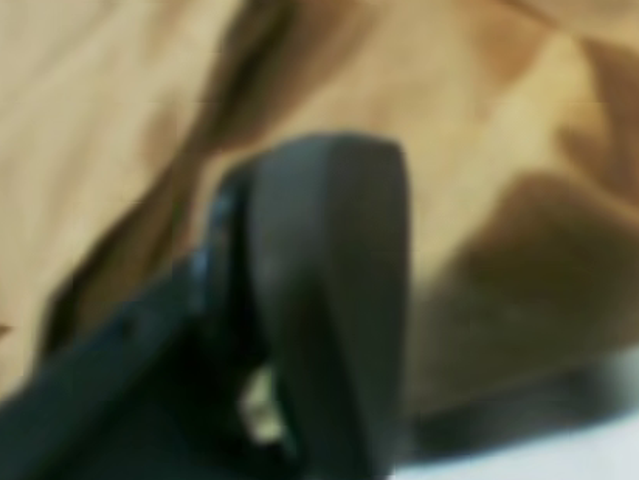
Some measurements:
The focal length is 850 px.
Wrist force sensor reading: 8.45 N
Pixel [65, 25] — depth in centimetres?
26.7 cm

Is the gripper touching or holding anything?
The dark gripper part is right in front of the tan, creased material, but the picture is too blurry to tell whether it is touching or holding it.

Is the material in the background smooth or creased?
It is creased, with visible folds and shadows.

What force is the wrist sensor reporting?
The wrist sensor is reporting 8.45 N.

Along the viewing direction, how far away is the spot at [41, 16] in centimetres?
27.7 cm

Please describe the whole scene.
This is a blurry close-up with a dark gripper part rising from the bottom of the view. Behind it is tan or brown material with folds and shadows. A dark strip and a pale, bright area can be seen at the lower right.

